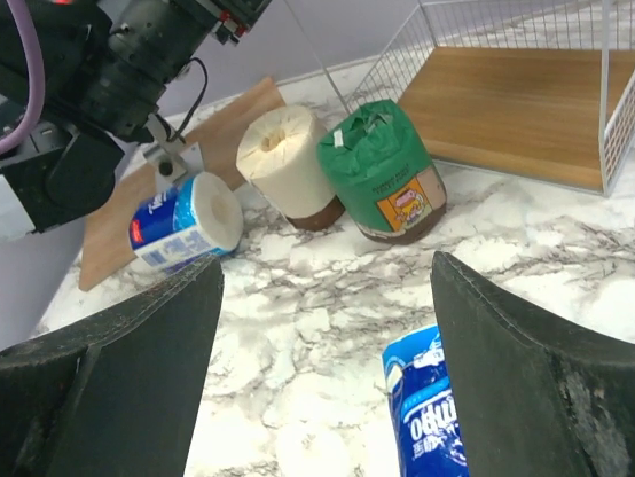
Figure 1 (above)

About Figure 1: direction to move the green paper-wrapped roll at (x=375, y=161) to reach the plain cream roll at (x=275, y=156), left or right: left
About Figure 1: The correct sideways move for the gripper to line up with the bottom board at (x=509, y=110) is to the right.
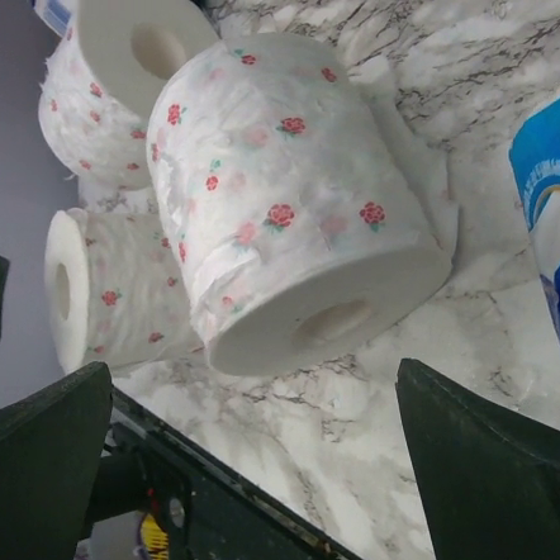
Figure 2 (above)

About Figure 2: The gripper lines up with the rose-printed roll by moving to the right.
